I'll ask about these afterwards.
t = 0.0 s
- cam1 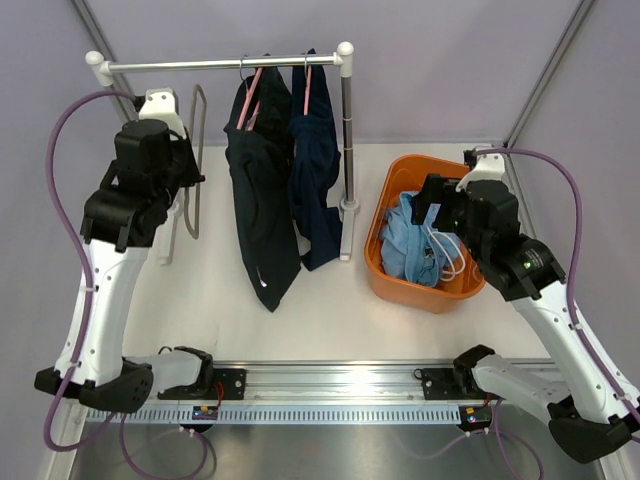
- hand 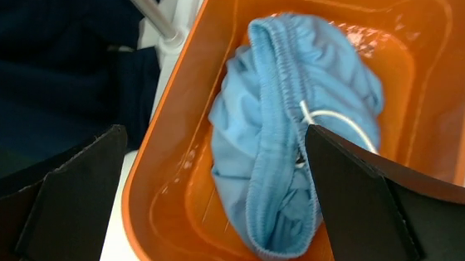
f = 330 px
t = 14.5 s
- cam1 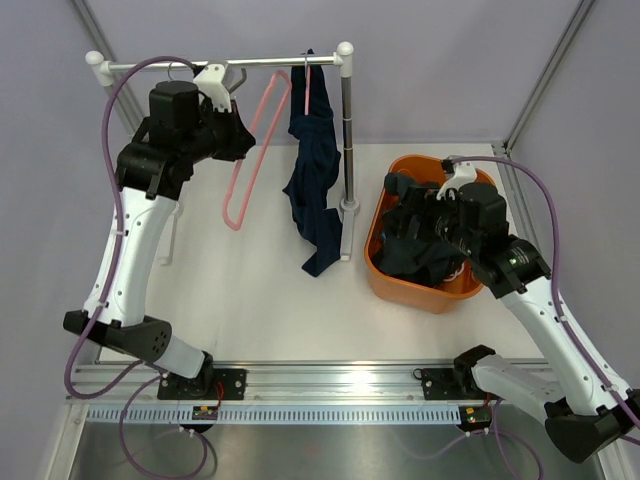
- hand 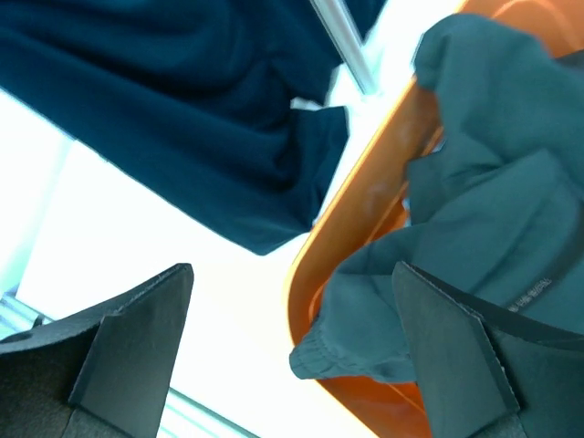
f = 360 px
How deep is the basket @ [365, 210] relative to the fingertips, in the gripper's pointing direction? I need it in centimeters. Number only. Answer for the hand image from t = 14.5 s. 14.1
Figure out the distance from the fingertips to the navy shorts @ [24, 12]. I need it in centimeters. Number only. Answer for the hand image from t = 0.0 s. 26.5
